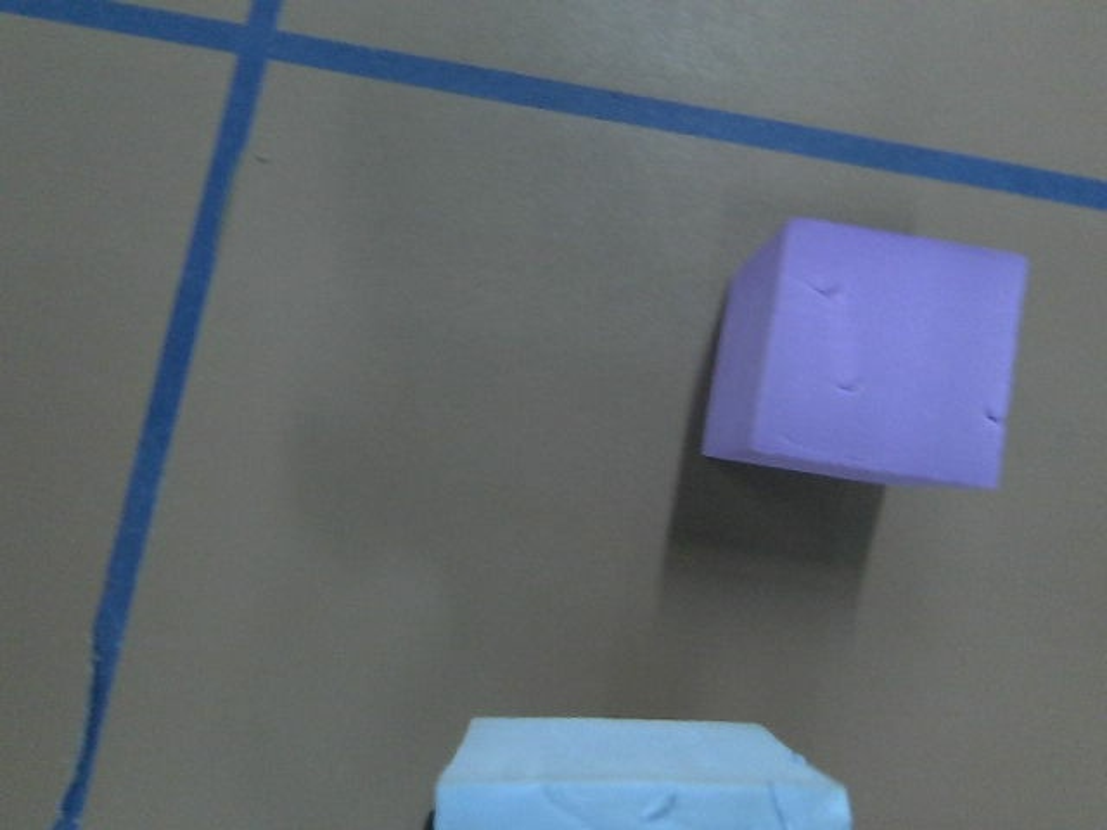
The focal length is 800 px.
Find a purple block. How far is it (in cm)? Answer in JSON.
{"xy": [867, 358], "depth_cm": 19.5}
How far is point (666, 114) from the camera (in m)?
0.260
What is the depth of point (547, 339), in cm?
25.4
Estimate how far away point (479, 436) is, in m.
0.252
